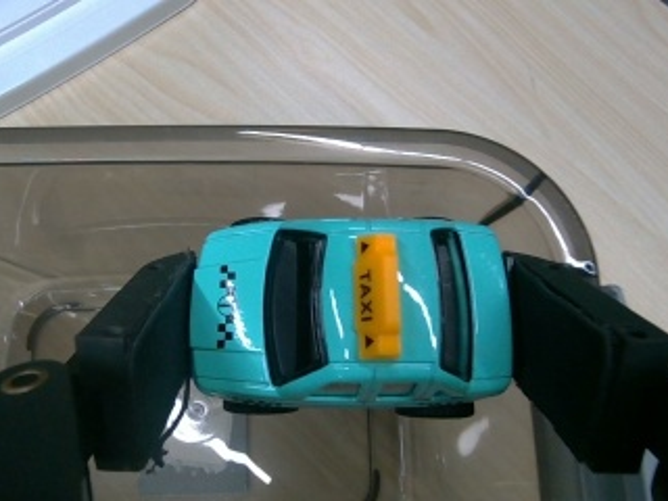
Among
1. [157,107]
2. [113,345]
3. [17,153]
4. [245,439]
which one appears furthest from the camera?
[157,107]

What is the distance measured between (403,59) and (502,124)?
67mm

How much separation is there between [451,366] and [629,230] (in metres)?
0.229

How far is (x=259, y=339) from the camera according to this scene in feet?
0.241

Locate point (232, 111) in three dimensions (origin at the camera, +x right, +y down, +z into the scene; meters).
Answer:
(-0.057, -0.077, 0.250)

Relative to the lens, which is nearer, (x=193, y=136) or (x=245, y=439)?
(x=193, y=136)

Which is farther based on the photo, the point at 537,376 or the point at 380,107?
the point at 380,107

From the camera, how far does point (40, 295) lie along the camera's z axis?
0.221 metres

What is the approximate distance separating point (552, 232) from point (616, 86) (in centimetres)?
21.8

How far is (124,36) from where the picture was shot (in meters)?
0.251

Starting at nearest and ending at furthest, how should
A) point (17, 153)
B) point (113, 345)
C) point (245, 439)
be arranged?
point (113, 345) → point (17, 153) → point (245, 439)

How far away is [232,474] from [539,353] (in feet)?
0.594

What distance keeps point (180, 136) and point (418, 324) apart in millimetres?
74

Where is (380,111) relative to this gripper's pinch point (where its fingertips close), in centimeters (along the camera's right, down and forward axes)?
(2.4, -8.5, 14.5)

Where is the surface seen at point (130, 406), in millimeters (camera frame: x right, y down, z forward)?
(-28, 21, 60)

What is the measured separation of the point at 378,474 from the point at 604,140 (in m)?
0.218

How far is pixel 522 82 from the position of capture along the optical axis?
0.268 m

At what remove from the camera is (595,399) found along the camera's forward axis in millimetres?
65

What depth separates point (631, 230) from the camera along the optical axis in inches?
9.98

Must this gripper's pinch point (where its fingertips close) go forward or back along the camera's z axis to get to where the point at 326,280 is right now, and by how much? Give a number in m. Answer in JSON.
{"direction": "back", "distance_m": 0.038}

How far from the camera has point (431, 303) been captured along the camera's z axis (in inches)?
2.96

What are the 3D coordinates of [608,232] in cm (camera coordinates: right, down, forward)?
(14.7, -1.0, 25.2)

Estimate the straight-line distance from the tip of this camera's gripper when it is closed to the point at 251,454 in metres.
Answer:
0.141

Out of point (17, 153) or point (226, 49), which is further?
point (226, 49)

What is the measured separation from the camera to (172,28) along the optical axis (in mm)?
258

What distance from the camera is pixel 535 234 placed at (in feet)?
0.371

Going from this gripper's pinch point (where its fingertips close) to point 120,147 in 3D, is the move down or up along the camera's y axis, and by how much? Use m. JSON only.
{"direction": "up", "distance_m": 0.032}
